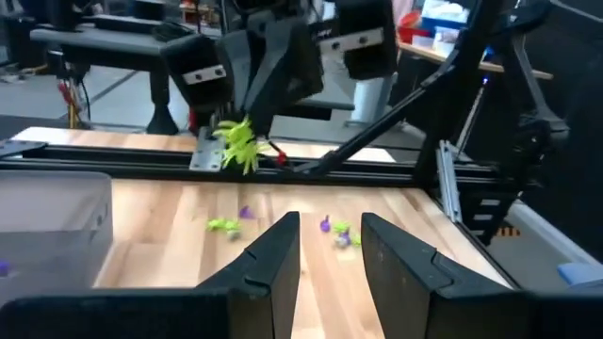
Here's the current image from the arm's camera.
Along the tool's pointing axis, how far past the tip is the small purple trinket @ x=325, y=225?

about 30.8 cm

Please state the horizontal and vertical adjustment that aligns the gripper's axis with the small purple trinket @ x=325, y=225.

right 2.1 cm; down 17.6 cm

